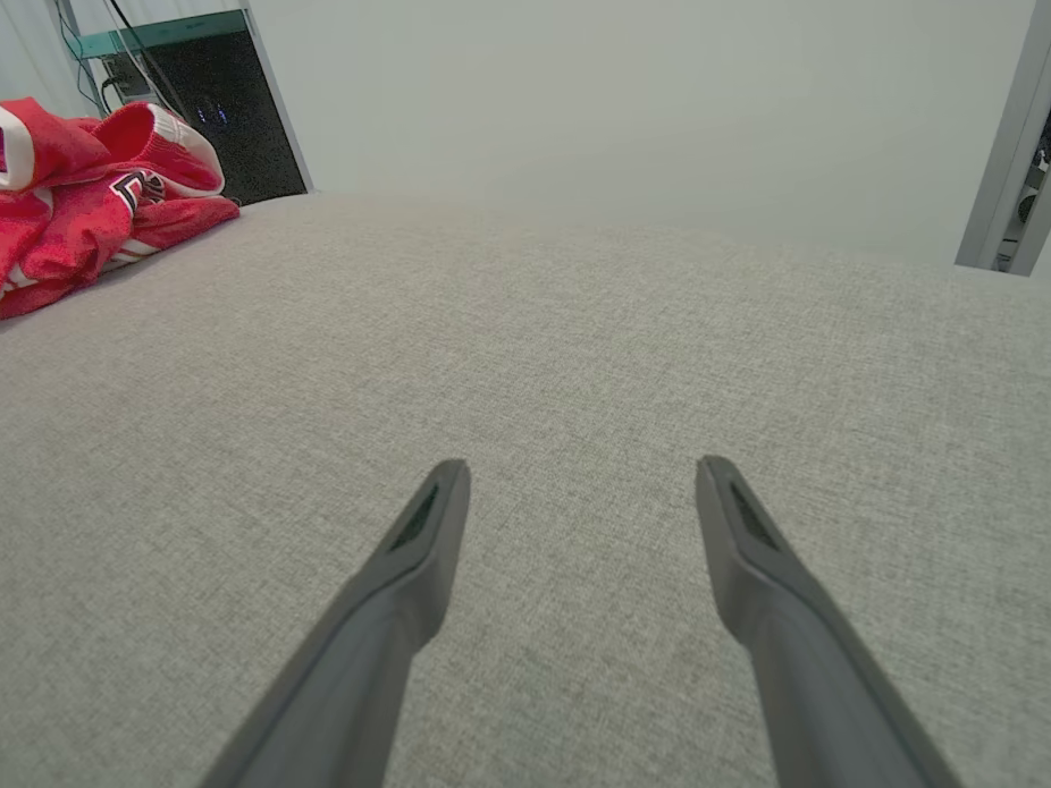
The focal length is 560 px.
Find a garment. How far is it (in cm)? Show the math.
Position in the image: (31, 192)
Edge pixels: (35, 101), (47, 304)
Apparent size = √((47 − 35)² + (304 − 101)²) = 203 px
Actual size ≈ 12.1 cm
Distance = focal length × actual size ÷ apparent size = 560 × 12.1 ÷ 203 = 33.4 cm
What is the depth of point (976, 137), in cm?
47.4
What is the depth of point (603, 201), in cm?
69.0
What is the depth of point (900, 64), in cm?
47.1
